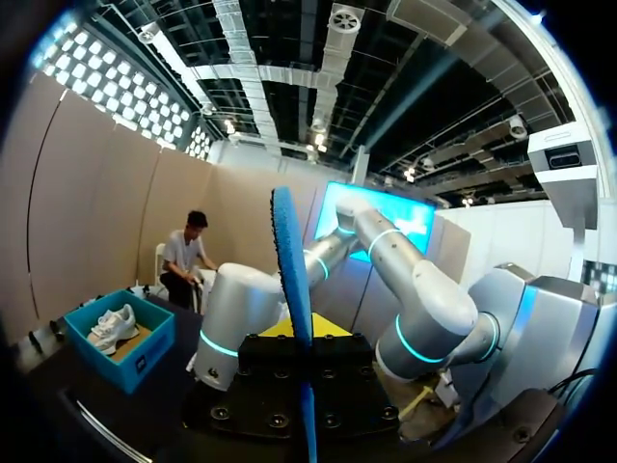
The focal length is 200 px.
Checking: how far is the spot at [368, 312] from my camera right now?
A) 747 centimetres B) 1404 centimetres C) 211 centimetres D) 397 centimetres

C) 211 centimetres

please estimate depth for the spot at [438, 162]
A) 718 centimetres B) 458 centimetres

B) 458 centimetres

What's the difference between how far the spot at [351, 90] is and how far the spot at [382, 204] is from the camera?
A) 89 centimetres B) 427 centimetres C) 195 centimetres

C) 195 centimetres

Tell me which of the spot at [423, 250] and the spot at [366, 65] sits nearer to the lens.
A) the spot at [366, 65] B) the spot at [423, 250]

B) the spot at [423, 250]

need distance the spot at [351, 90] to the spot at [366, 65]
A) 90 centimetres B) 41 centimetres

A) 90 centimetres

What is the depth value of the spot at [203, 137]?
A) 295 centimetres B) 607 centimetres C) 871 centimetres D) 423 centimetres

B) 607 centimetres

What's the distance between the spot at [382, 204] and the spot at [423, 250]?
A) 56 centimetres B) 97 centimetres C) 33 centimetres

A) 56 centimetres

